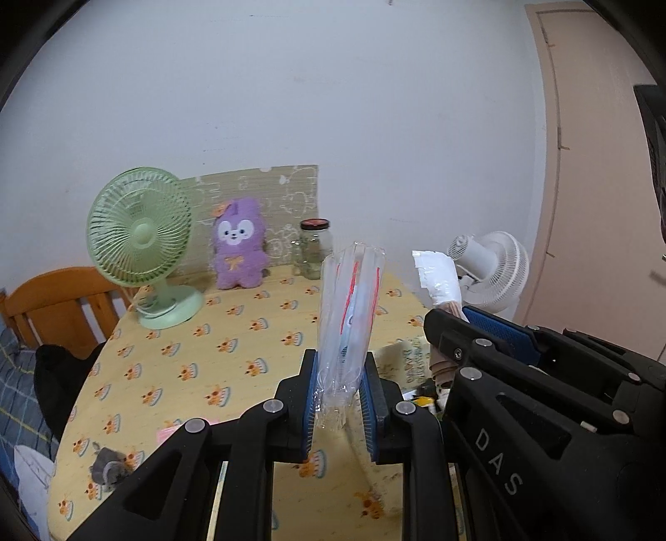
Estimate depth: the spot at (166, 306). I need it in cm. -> 47.3cm.
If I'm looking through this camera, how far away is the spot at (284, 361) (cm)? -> 38.5cm.
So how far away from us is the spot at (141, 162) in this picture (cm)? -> 46.5cm.
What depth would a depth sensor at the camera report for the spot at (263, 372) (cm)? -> 36.1cm.
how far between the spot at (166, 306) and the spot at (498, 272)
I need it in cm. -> 90.1cm.
